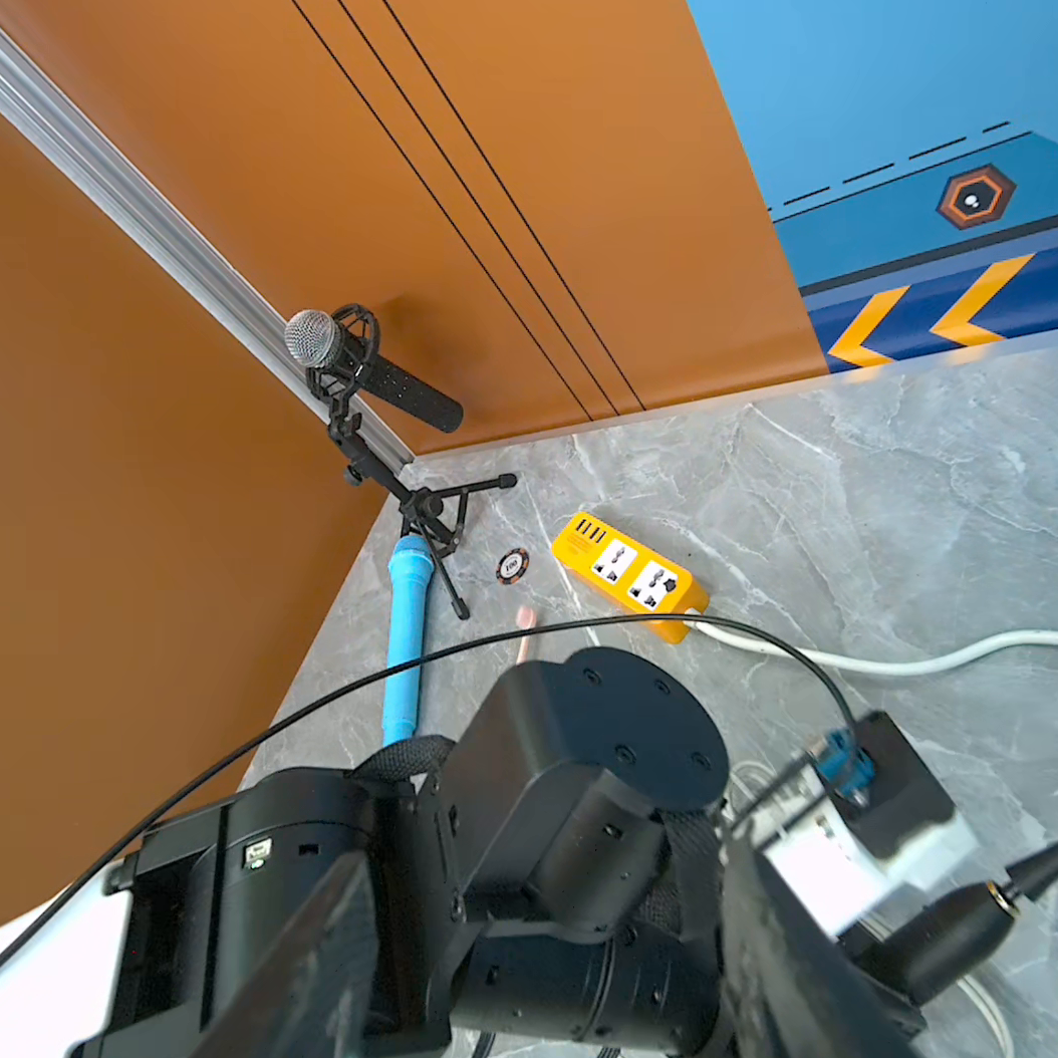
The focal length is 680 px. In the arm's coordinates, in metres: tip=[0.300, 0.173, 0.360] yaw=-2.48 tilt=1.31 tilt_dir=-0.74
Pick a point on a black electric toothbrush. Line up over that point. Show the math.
Black electric toothbrush: at (950, 938)
Where the gripper would land: below the picture
Offset right in the picture ≈ 0.023 m
Offset up in the picture ≈ 0.049 m
Picture right, in the arm's axes = (cos(yaw), sin(yaw)) = (cos(-2.48), sin(-2.48)) = (-0.789, -0.614)
Picture up, in the arm's axes = (-sin(yaw), cos(yaw)) = (0.614, -0.789)
Move = offset right · picture right + offset up · picture up = 0.023 · (-0.789, -0.614) + 0.049 · (0.614, -0.789) = (0.012, -0.053) m
Goal = tip + move = (0.300, 0.173) + (0.012, -0.053) = (0.312, 0.120) m
Distance to move = √(0.012² + (-0.053)²) = 0.054 m
Already lined up (within 0.02 m)? 0.054 ≥ 0.02, so no
